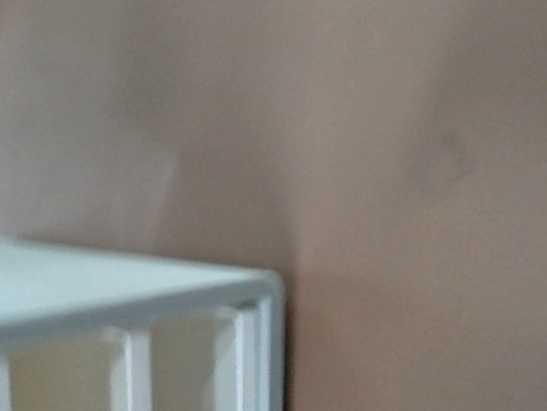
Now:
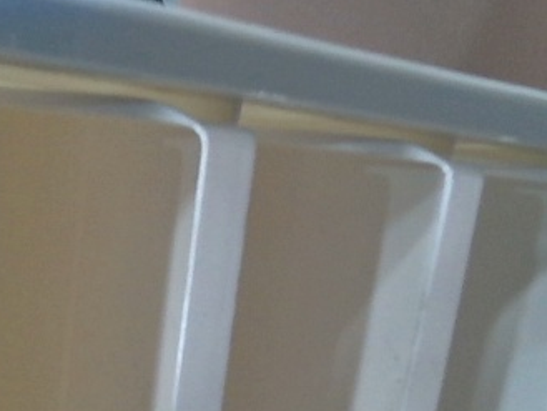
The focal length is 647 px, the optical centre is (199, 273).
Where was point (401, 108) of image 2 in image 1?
[85, 326]
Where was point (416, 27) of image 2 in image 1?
[139, 178]
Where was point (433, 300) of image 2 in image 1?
[135, 408]
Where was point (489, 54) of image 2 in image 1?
[182, 203]
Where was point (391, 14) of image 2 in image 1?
[123, 165]
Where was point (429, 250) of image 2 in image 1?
[127, 382]
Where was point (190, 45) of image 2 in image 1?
out of view
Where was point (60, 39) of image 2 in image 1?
out of view
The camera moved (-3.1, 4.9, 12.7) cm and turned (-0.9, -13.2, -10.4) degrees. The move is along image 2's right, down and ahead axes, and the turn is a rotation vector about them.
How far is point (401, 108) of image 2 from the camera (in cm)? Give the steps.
In image 1: (85, 326)
Lens distortion: small
Without the rotation = (85, 326) rotated by (0.9, 13.2, 10.4) degrees = (228, 307)
Parallax in y = 307 - 108 = 199 px
Pixels from centre = 307 - 273 = 34 px
Depth = (focal length * move down - pixels from centre * move ahead) / parallax = (647 * 4.9 - 34 * 12.7) / 199 = (3170.3 - 431.8) / 199 = 2738.5 / 199 = 13.8 cm
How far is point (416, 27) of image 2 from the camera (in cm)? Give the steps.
In image 1: (139, 178)
Lens distortion: small
Without the rotation = (139, 178) rotated by (0.9, 13.2, 10.4) degrees = (307, 171)
Parallax in y = 171 - 27 = 144 px
Pixels from centre = 171 - 273 = -102 px
Depth = (focal length * move down - pixels from centre * move ahead) / parallax = (647 * 4.9 - (-102) * 12.7) / 144 = (3170.3 - (-1295.4)) / 144 = 4465.7 / 144 = 31.0 cm
